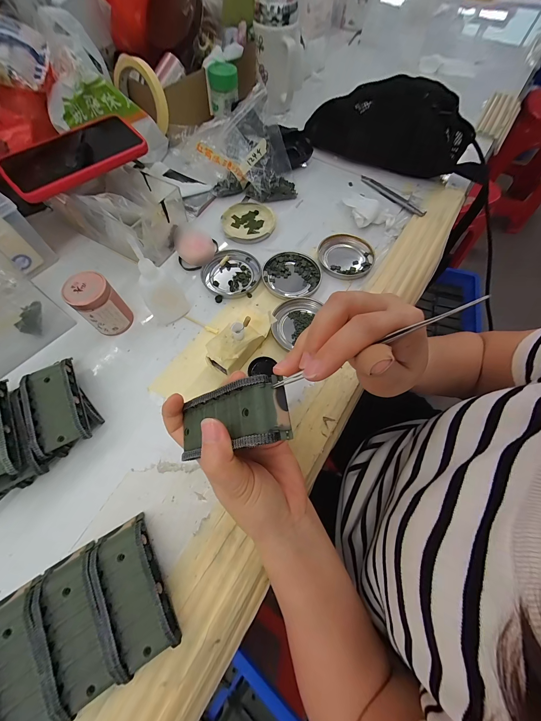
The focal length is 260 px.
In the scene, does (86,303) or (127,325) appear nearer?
(86,303)

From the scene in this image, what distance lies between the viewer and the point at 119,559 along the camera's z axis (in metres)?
0.220

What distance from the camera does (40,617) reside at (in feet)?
0.669

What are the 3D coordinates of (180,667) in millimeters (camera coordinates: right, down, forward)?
(-69, 234, 202)

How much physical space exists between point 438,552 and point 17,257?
0.529 m

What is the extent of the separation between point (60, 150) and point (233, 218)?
283 millimetres

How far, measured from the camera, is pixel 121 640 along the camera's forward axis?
0.198 metres

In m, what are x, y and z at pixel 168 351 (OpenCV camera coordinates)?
(-0.123, -0.011, 0.319)

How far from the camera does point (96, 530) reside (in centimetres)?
24.3

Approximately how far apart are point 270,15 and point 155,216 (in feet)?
1.428

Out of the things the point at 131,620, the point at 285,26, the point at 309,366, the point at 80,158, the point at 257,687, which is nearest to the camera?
the point at 309,366

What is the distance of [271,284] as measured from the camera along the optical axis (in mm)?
359

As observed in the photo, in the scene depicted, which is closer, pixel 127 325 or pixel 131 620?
pixel 131 620

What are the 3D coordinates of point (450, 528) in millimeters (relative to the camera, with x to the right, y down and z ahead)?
(126, 117, 184)

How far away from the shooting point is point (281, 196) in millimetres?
424

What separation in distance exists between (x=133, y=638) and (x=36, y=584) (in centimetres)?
9.4

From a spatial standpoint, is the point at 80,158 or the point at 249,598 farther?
the point at 80,158

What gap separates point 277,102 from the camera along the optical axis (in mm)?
522

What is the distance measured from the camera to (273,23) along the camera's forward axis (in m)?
0.448

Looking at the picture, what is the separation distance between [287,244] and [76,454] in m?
0.370

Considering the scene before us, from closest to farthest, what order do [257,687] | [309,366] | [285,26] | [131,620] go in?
[309,366] < [131,620] < [257,687] < [285,26]

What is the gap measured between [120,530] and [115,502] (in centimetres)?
2.8

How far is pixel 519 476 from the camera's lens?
179 millimetres
